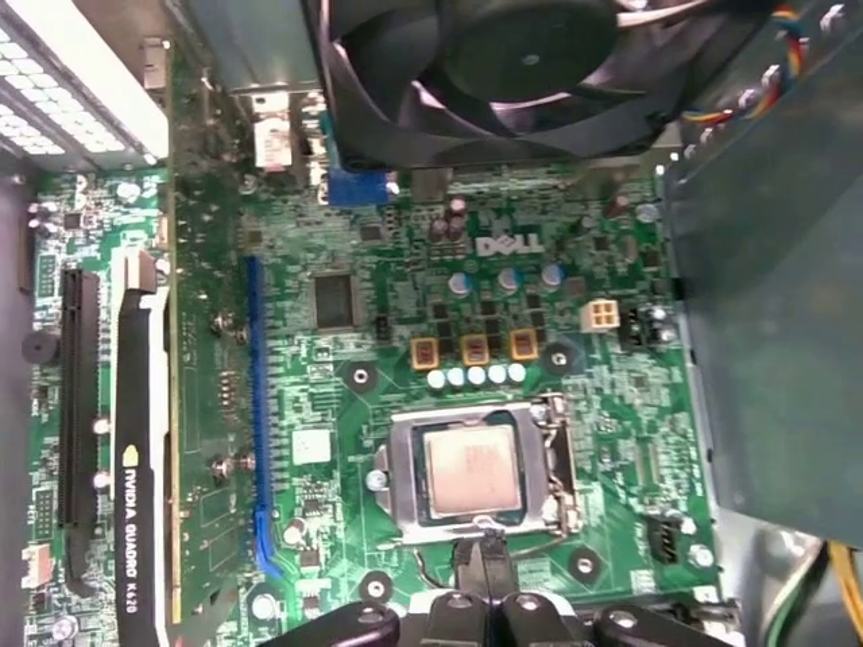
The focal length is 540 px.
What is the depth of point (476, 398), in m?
0.198
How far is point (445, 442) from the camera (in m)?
0.192
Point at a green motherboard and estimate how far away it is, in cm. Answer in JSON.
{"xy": [339, 391], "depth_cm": 19.7}
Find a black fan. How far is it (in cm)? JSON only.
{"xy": [499, 69], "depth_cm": 11.5}
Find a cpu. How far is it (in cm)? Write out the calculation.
Pixel: (471, 472)
Edges: (426, 474), (516, 466)
Span in the image = √((516 − 426)² + (474 − 466)²) = 90 px
Physical span ≈ 3.2 cm
Depth = focal length × physical span / span in the image = 540 × 3.2 / 90 = 19.2 cm
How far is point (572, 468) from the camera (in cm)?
19.6
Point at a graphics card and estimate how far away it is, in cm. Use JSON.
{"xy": [142, 460], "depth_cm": 12.1}
